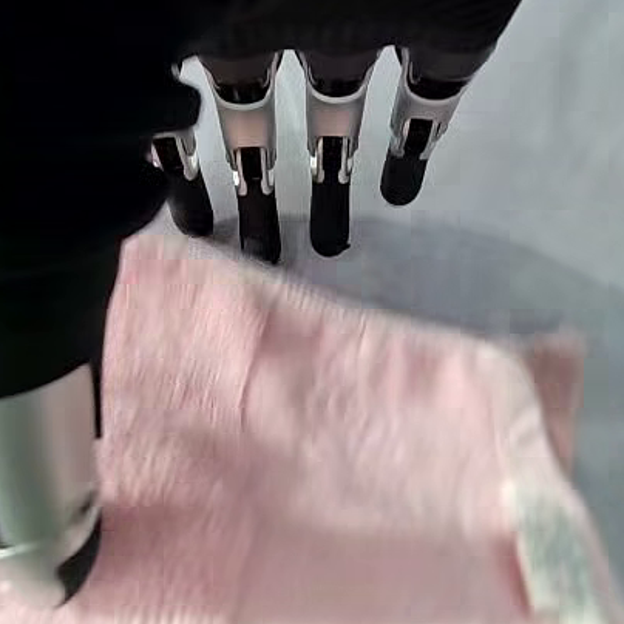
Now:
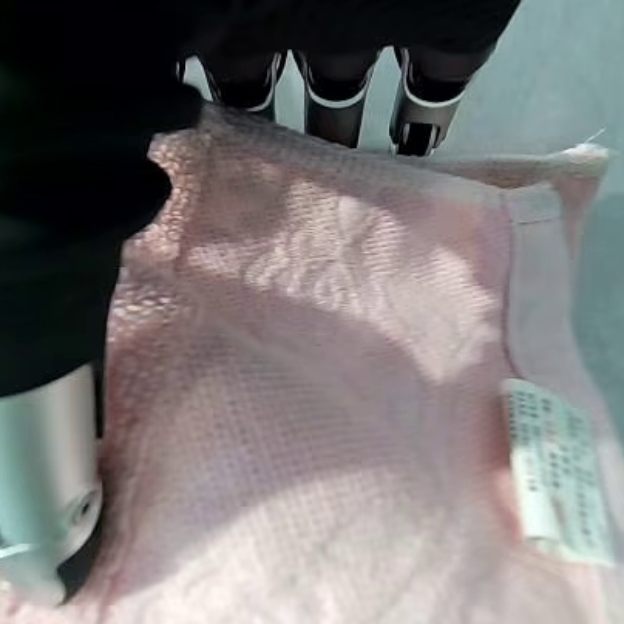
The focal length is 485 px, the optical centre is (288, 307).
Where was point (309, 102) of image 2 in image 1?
on the gripper
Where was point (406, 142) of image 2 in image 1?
on the gripper
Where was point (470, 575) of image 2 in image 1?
out of view
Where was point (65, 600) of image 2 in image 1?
on the gripper
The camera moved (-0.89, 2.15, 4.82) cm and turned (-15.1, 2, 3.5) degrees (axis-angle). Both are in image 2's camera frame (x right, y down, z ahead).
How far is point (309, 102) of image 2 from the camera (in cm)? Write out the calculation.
Match in image 1: it moves with the camera, so can't triangulate
Depth ≈ 12.6 cm
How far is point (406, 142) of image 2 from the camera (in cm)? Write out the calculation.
Match in image 1: it moves with the camera, so can't triangulate
Depth ≈ 14.1 cm
